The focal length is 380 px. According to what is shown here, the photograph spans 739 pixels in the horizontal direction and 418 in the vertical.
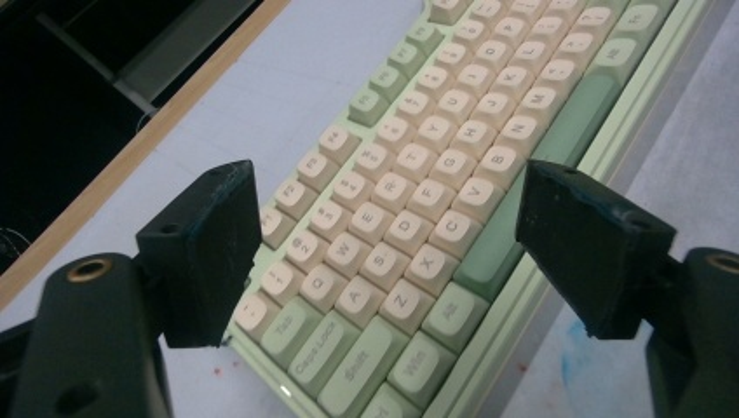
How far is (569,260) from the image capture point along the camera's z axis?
0.092 meters

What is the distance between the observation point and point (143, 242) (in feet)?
0.236

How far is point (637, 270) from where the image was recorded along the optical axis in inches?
2.96

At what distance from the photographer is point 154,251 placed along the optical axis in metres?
0.073

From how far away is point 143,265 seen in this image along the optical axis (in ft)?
0.242

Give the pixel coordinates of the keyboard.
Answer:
[454,131]

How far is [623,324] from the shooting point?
80 millimetres

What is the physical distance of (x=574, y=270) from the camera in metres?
0.090
